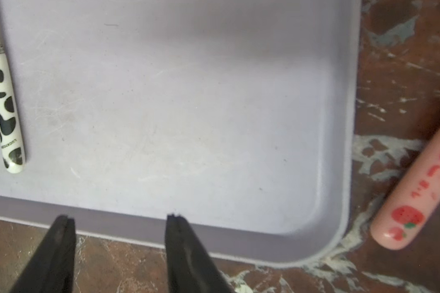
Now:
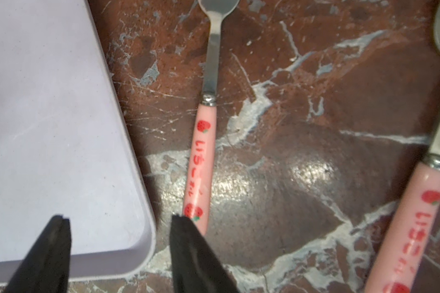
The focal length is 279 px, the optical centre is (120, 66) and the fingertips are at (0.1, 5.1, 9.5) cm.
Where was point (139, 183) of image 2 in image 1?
[333, 165]
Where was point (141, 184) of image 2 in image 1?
[336, 167]
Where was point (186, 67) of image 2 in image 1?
out of view
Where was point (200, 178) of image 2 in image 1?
out of view
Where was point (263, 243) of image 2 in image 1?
out of view
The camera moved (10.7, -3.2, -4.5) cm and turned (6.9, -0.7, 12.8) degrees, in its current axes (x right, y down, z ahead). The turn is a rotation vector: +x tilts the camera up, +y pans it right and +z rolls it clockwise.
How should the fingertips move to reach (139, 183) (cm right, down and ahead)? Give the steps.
In image 1: (333, 165)
Lens distortion: small
With the camera's turn undone = (333, 165) rotated by (-6.9, 0.7, -12.8) degrees = (369, 152)
Parallax in x = 369 − 139 = 230 px
Pixels from centre = 369 − 120 = 249 px
Depth = (focal length × move right − pixels from centre × move ahead) ÷ parallax = (279 × 10.7 − 249 × (-4.5)) ÷ 230 = (2985.3 − (-1120.5)) ÷ 230 = 4105.8 ÷ 230 = 17.9 cm
Right of the camera ≈ 1.2 cm
Down from the camera ≈ 7.0 cm
Offset = (right, down, depth) − fingertips = (1.2, 7.0, 17.9) − (0.1, 5.1, 9.5) = (1.1, 1.9, 8.4) cm
Between the fingers? no
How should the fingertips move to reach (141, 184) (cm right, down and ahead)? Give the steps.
In image 1: (336, 167)
Lens distortion: small
With the camera's turn undone = (336, 167) rotated by (-6.9, 0.7, -12.8) degrees = (373, 153)
Parallax in x = 373 − 141 = 232 px
Pixels from centre = 373 − 120 = 253 px
Depth = (focal length × move right − pixels from centre × move ahead) ÷ parallax = (279 × 10.7 − 253 × (-4.5)) ÷ 232 = (2985.3 − (-1138.5)) ÷ 232 = 4123.8 ÷ 232 = 17.8 cm
Right of the camera ≈ 1.3 cm
Down from the camera ≈ 7.0 cm
Offset = (right, down, depth) − fingertips = (1.3, 7.0, 17.8) − (0.1, 5.1, 9.5) = (1.2, 1.9, 8.3) cm
Between the fingers? no
